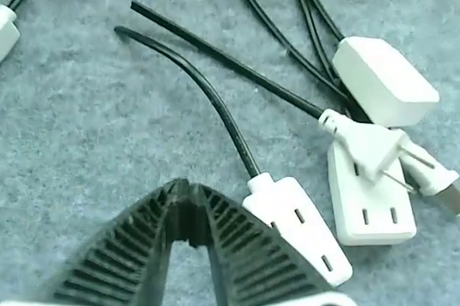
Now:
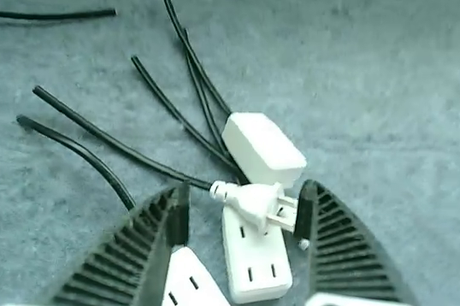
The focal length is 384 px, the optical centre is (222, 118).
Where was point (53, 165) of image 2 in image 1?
[147, 83]
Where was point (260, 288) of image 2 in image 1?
[376, 233]
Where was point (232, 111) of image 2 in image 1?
[344, 36]
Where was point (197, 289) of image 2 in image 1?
[302, 223]
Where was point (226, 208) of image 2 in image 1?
[335, 143]
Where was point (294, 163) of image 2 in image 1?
[427, 97]
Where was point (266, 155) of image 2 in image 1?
[393, 83]
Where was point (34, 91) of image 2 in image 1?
[131, 5]
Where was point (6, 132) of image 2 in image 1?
[100, 45]
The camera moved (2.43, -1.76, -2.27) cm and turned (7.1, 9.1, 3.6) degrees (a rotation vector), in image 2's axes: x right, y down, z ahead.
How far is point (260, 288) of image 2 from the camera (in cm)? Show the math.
In image 1: (376, 233)
Lens distortion: small
With the camera's turn undone = (376, 233) rotated by (-7.1, -9.1, -3.6) degrees = (322, 272)
Parallax in x = 322 - 260 = 62 px
Pixels from centre = 322 - 222 = 100 px
Depth = (focal length · move right - pixels from centre · move ahead) / parallax = (384 · 2.43 - 100 · (-2.27)) / 62 = (933.12 - (-227)) / 62 = 1160.12 / 62 = 18.7 cm
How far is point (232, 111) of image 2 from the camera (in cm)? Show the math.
In image 1: (344, 36)
Lens distortion: small
With the camera's turn undone = (344, 36) rotated by (-7.1, -9.1, -3.6) degrees = (274, 82)
Parallax in x = 274 - 232 = 42 px
Pixels from centre = 274 - 222 = 52 px
Depth = (focal length · move right - pixels from centre · move ahead) / parallax = (384 · 2.43 - 52 · (-2.27)) / 42 = (933.12 - (-118.04)) / 42 = 1051.16 / 42 = 25.0 cm
